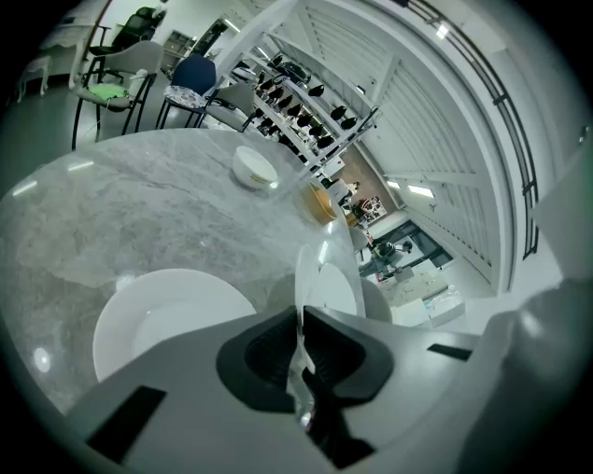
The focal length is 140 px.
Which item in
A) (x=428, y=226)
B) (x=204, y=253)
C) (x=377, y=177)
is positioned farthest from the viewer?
(x=377, y=177)

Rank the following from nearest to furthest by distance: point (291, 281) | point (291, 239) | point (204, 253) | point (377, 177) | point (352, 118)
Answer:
point (204, 253) < point (291, 281) < point (291, 239) < point (352, 118) < point (377, 177)

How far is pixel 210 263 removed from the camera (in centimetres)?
14.2

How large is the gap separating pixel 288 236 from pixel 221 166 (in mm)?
196

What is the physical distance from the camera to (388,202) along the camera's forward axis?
439.4cm

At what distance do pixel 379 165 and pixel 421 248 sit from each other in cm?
314.2

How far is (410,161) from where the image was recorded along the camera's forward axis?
2.65m

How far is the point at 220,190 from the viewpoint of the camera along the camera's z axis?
0.21 meters

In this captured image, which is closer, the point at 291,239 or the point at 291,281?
the point at 291,281

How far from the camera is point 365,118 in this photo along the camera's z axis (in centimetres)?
101.7

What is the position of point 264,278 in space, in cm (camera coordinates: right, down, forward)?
(-4.4, 5.8, 18.9)

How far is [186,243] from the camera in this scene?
13.1 centimetres

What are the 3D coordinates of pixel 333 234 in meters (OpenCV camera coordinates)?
(0.143, -0.009, 0.526)

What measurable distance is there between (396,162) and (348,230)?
14.038 ft

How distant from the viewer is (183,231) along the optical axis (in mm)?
134

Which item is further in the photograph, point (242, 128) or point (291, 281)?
point (242, 128)

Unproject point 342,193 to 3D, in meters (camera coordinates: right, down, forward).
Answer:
(0.650, -0.619, 1.899)

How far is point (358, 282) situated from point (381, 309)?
126mm

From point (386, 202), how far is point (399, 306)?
372.6 cm

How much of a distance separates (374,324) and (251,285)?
14.4cm

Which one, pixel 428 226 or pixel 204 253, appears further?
pixel 428 226

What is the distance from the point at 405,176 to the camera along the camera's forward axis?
3204 mm

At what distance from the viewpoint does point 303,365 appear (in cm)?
14.7
